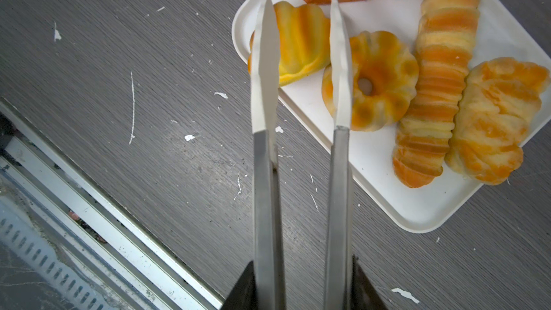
**Question:** Should you shift left or right to be lined up with the fake bread? Tell me briefly.
**Answer:** Should be right.

**Question:** For alignment with the white tray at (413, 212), what lateral step should the arm take? Tell me briefly.
**Answer:** It's 0.126 m to the right.

**Question:** gripper pushed 0.28 m where it points... still short of the fake bread? Answer yes or no.
**Answer:** No.

**Question:** What's the approach-axis offset to the white tray from the fingertips? Tell me briefly.
**Answer:** 0.130 m forward.

